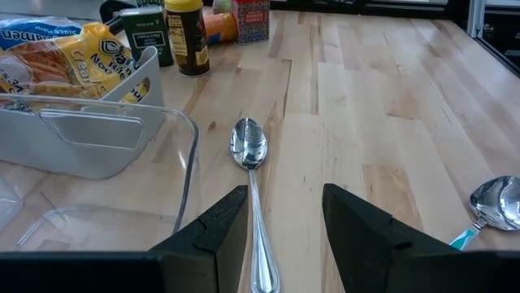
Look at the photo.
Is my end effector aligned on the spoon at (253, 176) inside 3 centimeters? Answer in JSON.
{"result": false}
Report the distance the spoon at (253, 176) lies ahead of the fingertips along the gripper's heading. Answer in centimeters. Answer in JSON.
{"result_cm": 13.6}
